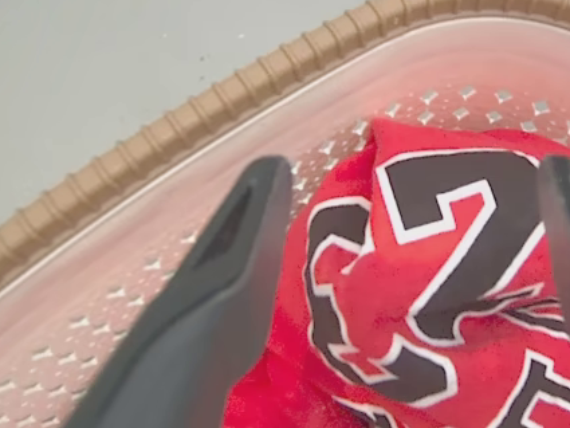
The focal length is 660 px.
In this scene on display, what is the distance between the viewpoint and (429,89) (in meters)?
0.195

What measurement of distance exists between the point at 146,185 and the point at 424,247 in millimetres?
71

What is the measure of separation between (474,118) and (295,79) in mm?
66

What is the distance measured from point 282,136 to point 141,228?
0.145ft

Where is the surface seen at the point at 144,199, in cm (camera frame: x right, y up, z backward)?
(-3.5, 0.4, -18.1)

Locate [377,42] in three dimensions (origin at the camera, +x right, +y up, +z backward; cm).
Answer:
(2.4, 4.7, -17.5)

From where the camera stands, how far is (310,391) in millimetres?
233

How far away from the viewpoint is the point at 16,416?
0.714 feet

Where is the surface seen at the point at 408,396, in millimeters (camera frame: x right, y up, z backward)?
(33, -49, -182)

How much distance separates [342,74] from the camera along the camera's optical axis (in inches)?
7.11

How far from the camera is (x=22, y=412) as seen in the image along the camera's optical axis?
0.713 feet

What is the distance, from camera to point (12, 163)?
0.340 meters

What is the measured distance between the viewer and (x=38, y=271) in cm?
17.6

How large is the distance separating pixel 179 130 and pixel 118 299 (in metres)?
0.063

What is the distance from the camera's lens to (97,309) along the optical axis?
0.672ft

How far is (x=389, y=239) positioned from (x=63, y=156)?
8.52 inches

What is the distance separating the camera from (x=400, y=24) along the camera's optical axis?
171 millimetres

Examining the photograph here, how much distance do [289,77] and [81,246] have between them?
0.216 feet
